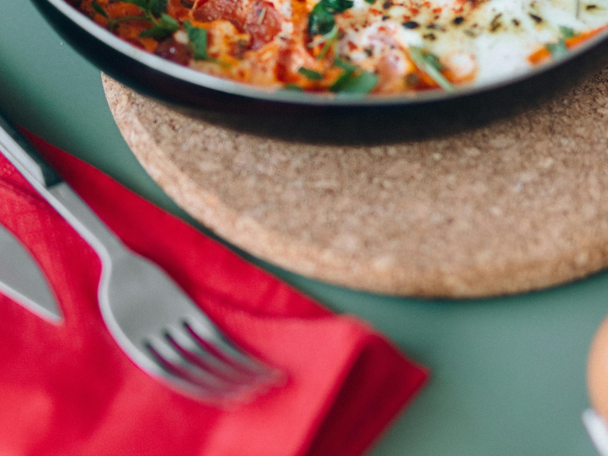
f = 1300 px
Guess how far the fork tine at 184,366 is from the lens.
Approx. 37.0 cm.

